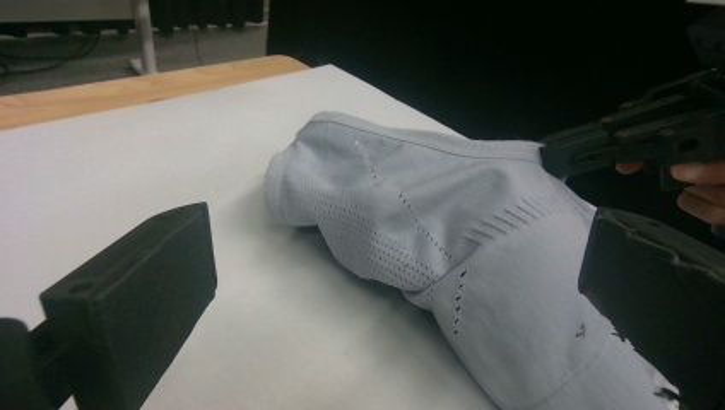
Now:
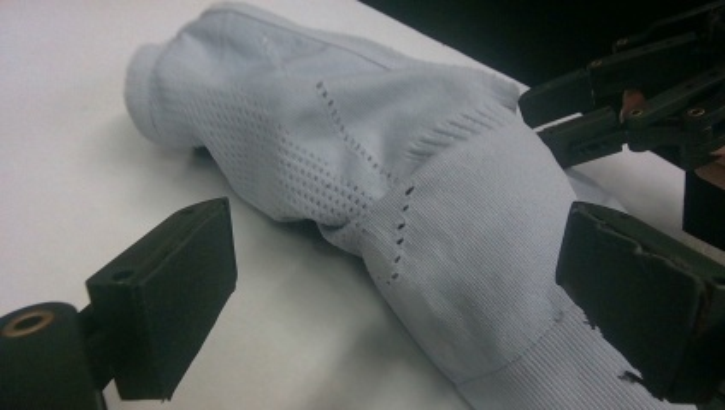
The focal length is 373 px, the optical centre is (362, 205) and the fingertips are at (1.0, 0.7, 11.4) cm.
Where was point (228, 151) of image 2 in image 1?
[333, 234]
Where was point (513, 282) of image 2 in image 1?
[540, 345]
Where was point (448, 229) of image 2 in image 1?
[492, 303]
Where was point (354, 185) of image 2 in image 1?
[425, 265]
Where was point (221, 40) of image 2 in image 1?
[325, 145]
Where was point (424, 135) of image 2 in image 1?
[476, 227]
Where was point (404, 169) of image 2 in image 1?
[460, 253]
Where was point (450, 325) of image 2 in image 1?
[497, 371]
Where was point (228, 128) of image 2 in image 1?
[335, 221]
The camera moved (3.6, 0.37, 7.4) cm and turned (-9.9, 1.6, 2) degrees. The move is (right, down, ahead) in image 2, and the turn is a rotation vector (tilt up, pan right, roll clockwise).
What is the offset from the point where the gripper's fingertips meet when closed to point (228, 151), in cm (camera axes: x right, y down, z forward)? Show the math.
In image 1: (333, 234)
Lens distortion: small
Corrected for the turn = (333, 234) rotated by (9.9, -1.6, -2) degrees = (322, 171)
Shift in x = 322 - 228 = 94 px
Pixels from centre = 322 - 362 = -40 px
Depth = (focal length * move right - pixels from centre * move ahead) / shift = (373 * 3.6 - (-40) * 7.4) / 94 = (1342.8 - (-296)) / 94 = 1638.8 / 94 = 17.4 cm
Right of the camera = (x - centre x) * depth / focal length = (228 - 362) * 17.4 / 373 = -6.3 cm
Down from the camera = (y - centre y) * depth / focal length = (151 - 205) * 17.4 / 373 = -2.5 cm
Offset = (right, down, depth) - fingertips = (-6.3, -2.5, 17.4) - (1.0, 0.7, 11.4) = (-7.3, -3.2, 6.0) cm
Would closing now pinch that exact spot? no
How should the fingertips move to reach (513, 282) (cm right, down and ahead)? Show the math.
In image 1: (540, 345)
Lens distortion: small, but the parallax is too slight for a reliable depth
Depth ≈ 13.6 cm
Right of the camera = (x - centre x) * depth / focal length = (513 - 362) * 13.6 / 373 = 5.5 cm
Down from the camera = (y - centre y) * depth / focal length = (282 - 205) * 13.6 / 373 = 2.8 cm
Offset = (right, down, depth) - fingertips = (5.5, 2.8, 13.6) - (1.0, 0.7, 11.4) = (4.5, 2.1, 2.2) cm
Would closing now pinch that exact spot? no
